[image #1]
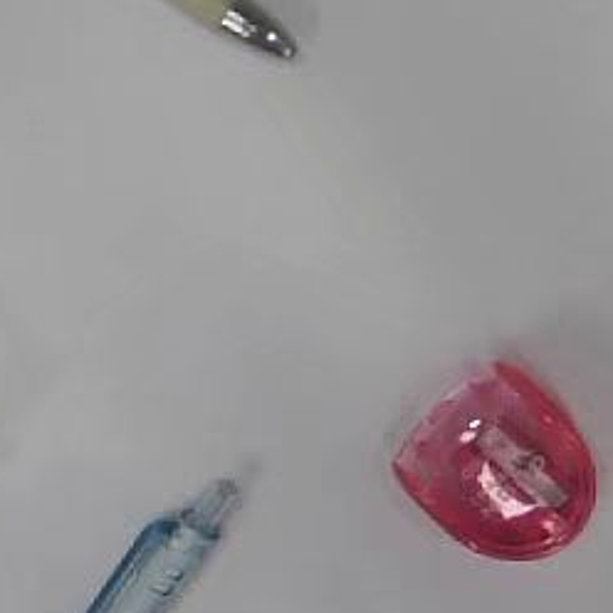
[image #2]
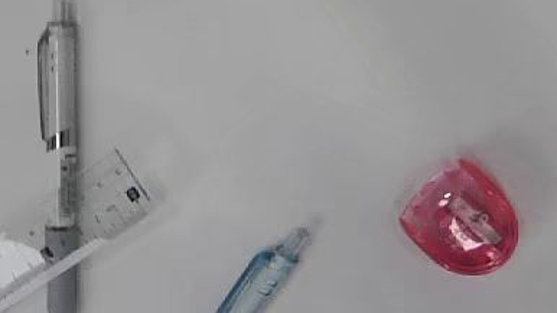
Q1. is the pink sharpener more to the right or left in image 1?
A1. right

